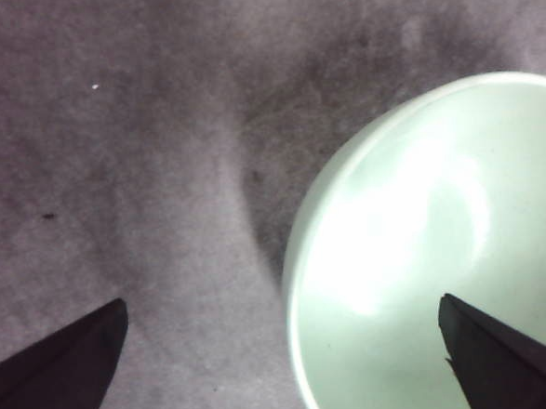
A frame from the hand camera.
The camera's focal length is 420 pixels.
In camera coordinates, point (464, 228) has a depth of 18 cm.
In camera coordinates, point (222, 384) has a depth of 18 cm.
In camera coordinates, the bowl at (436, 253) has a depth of 18 cm.
